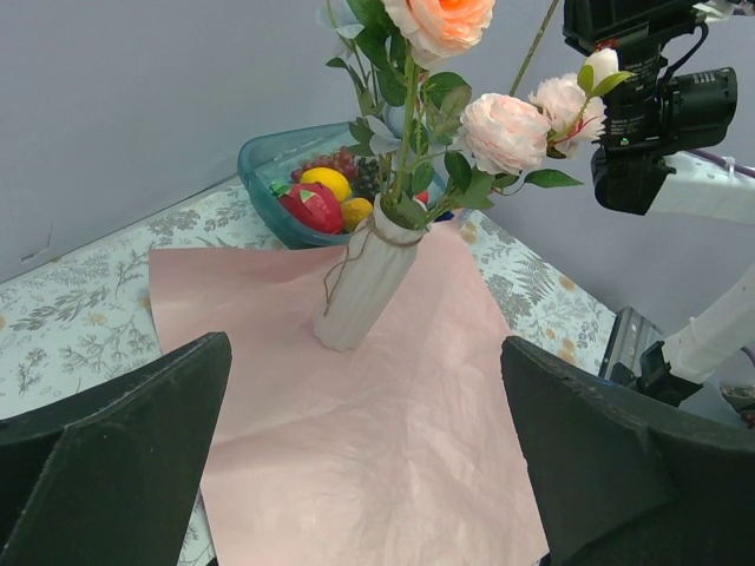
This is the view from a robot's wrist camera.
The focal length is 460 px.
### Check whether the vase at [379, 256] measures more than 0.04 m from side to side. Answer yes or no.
Yes

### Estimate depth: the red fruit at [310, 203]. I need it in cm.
Around 69.4 cm

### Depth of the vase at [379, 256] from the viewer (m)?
Around 0.522 m

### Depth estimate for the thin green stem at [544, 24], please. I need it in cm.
Around 80.7 cm

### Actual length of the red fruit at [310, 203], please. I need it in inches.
Around 3.9 in

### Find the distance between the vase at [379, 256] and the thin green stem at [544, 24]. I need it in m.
Around 0.596 m

